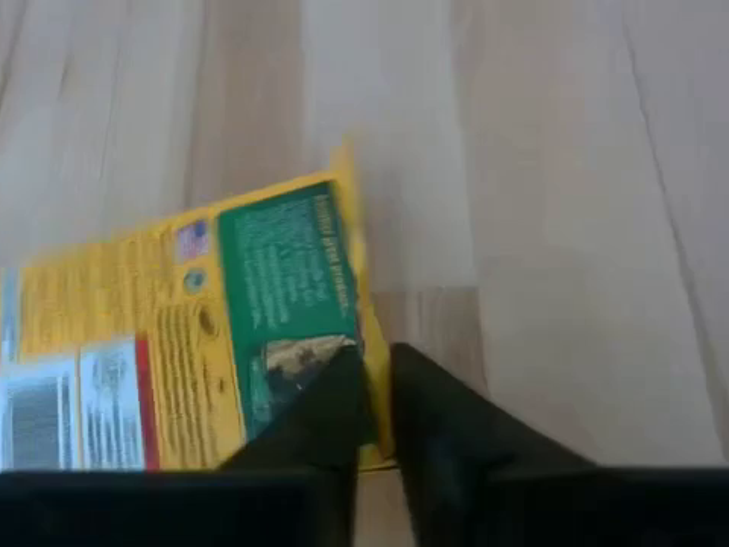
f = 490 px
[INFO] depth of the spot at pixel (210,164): 10.4 centimetres
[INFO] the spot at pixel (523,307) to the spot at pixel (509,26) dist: 5.6 centimetres
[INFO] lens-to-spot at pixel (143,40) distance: 11.4 centimetres
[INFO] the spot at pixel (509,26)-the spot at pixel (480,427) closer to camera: the spot at pixel (480,427)
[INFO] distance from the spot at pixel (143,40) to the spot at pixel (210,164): 3.9 centimetres
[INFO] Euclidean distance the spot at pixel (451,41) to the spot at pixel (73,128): 8.8 centimetres
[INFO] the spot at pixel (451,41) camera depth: 10.0 centimetres
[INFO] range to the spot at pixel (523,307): 8.6 centimetres
